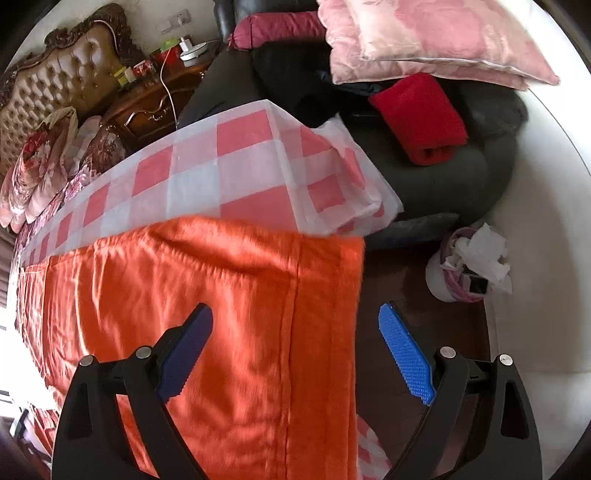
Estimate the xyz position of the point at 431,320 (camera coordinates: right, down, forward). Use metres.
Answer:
(0.491, 0.276, 0.714)

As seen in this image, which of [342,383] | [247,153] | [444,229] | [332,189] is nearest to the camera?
[342,383]

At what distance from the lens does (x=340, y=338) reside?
11.3 centimetres

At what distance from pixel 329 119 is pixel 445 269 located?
20.46 inches

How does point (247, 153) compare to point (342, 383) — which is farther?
point (247, 153)

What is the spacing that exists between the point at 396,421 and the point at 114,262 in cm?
94.0

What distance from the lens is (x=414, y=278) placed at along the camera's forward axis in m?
0.78

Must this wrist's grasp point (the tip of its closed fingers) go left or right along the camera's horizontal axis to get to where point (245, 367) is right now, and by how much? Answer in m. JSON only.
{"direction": "left", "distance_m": 0.032}

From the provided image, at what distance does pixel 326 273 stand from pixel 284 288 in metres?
0.03

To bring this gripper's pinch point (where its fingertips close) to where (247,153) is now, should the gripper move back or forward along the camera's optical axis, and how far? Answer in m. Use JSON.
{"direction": "forward", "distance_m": 0.063}

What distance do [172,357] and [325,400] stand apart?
0.269 feet

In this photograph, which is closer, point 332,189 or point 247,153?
point 247,153

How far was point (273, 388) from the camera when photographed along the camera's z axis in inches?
4.23

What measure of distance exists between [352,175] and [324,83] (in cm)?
23.2

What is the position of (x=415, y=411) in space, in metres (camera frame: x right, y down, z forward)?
(0.437, 0.621, 0.603)

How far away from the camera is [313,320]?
0.12 metres

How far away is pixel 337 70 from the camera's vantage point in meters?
0.37

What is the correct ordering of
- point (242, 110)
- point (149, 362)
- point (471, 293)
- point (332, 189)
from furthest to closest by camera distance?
1. point (471, 293)
2. point (332, 189)
3. point (242, 110)
4. point (149, 362)

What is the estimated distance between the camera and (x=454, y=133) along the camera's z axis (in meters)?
0.33

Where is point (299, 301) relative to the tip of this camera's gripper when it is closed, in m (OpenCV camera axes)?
(-0.001, -0.007, -0.008)

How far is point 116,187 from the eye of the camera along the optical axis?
0.693ft

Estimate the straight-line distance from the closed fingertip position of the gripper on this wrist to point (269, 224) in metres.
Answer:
0.07

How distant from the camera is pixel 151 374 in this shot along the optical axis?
0.06 metres

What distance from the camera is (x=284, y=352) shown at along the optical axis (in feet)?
0.37

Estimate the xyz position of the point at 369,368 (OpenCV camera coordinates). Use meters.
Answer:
(0.248, 0.431, 0.695)

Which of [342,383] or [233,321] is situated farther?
[233,321]

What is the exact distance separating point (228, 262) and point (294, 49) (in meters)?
0.57
